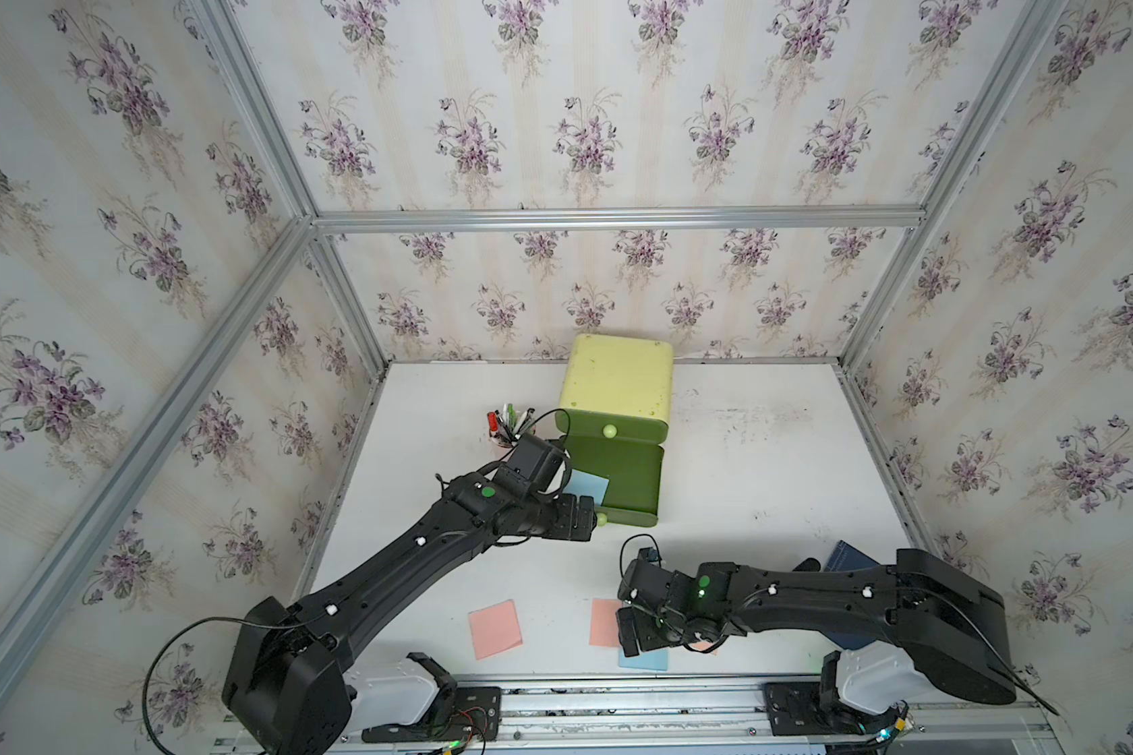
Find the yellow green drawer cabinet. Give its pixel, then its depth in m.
(615, 389), 0.890 m
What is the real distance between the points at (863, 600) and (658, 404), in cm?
45.4
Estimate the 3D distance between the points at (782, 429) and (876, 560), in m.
0.322
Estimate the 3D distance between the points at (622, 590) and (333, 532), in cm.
61.5
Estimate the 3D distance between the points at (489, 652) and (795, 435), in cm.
76.6
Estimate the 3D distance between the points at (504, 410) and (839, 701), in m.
0.704
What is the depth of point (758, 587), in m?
0.550
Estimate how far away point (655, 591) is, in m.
0.630
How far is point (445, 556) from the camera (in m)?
0.510
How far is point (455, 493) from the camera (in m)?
0.559
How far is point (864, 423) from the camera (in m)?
1.154
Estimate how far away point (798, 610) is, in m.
0.510
